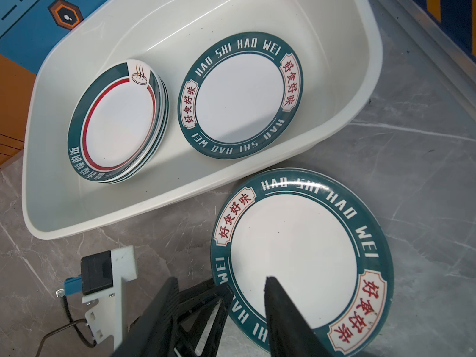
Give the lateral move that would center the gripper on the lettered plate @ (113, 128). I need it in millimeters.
left: 180
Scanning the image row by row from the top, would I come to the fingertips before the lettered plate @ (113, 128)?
nope
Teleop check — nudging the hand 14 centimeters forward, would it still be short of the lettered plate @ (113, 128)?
yep
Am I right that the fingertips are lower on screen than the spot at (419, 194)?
yep
